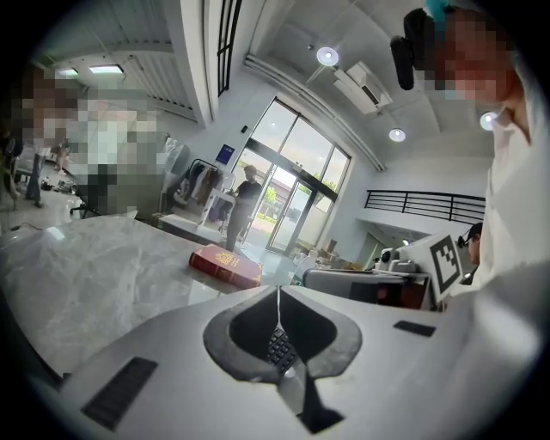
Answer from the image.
Input: How far do you reckon the spot at pixel (226,123) is from the book @ (225,265), in meters? Roughly is fine. Digits only.
Output: 3.6
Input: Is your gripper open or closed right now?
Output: My gripper looks closed, with its dark textured fingertips together.
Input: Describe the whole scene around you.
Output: I'm in a bright, high-ceilinged indoor space with white walls, ceiling lights and tall glass doors. A red book-like object lies on a light, shiny surface in front of my gripper, and a person stands near the doors. Someone in a white top is close by on the right, and clothes hang on a rack in the background.
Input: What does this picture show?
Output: It shows a wide-angle view past my gripper of a red book-like object on a pale surface, in a large bright room with people and tall glass doors.
